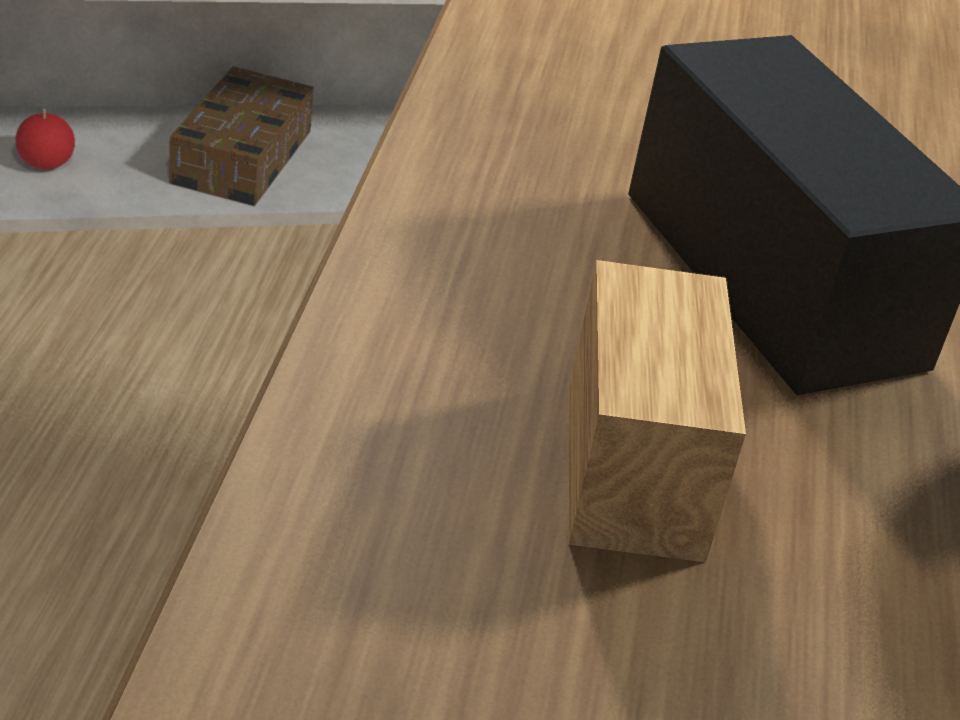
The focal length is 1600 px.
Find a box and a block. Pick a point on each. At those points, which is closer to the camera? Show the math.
Box: at (801, 210), depth ≈ 35.4 cm
Block: at (653, 413), depth ≈ 30.1 cm
Compare the depths: 30.1 < 35.4
Closer to the camera: block
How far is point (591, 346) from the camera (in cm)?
32.7
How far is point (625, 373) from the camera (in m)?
0.31
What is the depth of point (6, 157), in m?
1.69
